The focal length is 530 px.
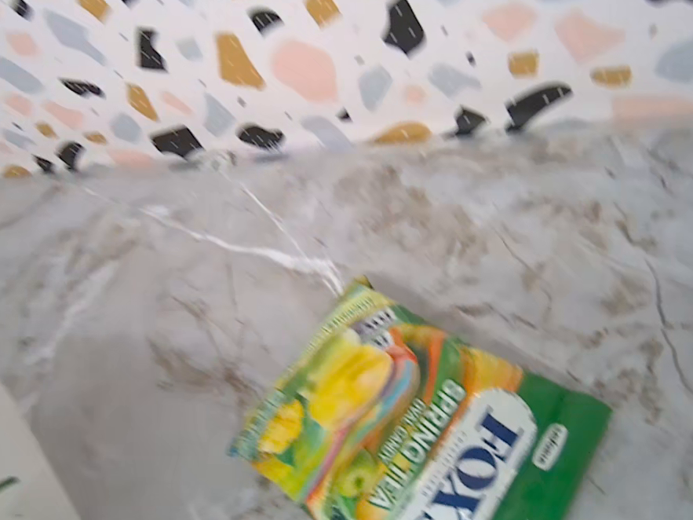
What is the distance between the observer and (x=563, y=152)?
0.393 m

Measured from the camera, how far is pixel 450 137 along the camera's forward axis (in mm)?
459

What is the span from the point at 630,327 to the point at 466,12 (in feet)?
0.753

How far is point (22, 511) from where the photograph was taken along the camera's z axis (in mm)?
266

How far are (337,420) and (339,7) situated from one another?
0.942 feet

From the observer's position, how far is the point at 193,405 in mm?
348

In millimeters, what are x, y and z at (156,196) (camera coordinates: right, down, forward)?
(-186, -57, 504)

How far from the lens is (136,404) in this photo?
1.191 feet

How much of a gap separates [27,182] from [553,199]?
56.1cm

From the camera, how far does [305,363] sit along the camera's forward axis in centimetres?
30.4

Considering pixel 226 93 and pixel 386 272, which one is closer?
pixel 386 272

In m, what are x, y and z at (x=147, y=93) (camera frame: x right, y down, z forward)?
(-0.196, -0.152, 0.508)

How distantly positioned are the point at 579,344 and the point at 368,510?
0.481ft

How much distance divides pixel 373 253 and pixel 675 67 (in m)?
0.243

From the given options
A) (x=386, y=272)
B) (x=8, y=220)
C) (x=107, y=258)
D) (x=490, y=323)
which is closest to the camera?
(x=490, y=323)

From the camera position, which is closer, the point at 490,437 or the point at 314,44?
the point at 490,437

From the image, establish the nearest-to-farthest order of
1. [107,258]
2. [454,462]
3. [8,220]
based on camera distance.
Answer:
[454,462], [107,258], [8,220]

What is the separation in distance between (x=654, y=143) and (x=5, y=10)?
549mm

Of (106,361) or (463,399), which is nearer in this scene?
(463,399)

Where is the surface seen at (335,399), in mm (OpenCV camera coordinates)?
(-7, 71, 283)

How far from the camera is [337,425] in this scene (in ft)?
0.901

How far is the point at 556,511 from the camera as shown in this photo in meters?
0.244

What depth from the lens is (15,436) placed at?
0.283 m
